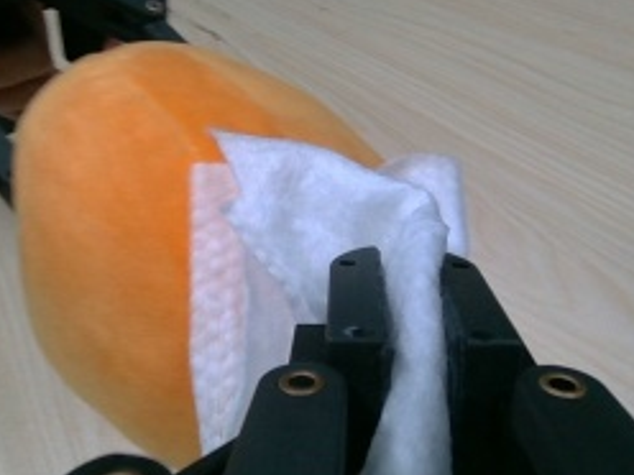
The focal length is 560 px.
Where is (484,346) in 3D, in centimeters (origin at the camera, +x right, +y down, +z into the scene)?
(2.2, 1.4, 7.0)

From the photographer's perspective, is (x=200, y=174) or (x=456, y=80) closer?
(x=200, y=174)

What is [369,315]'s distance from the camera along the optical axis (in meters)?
0.077

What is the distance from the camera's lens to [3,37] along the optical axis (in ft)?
0.736

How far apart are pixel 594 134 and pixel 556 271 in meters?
0.101

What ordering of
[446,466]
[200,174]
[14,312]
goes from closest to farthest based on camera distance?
[446,466], [200,174], [14,312]

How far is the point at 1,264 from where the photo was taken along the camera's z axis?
0.287 m

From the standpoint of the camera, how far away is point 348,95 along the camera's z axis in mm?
347

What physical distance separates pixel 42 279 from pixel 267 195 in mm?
67

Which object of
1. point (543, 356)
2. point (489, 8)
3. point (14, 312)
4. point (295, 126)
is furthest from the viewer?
point (489, 8)

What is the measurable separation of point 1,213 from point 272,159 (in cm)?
25.8

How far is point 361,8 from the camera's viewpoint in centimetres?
43.2

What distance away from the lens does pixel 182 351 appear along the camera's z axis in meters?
0.107

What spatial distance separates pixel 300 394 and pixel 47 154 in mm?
109

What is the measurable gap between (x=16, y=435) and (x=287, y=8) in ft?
1.197

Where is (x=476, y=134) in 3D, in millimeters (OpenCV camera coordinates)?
(87, -56, 300)

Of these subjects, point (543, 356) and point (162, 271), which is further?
point (543, 356)

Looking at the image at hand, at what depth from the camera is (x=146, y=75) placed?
144mm

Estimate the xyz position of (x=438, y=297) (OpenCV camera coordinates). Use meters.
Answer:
(0.020, 0.010, 0.088)

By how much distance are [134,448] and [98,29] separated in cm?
15.9

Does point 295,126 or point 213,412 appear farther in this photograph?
point 295,126

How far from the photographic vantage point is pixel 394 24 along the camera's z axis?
40.6 cm

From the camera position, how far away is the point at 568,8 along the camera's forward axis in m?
0.384
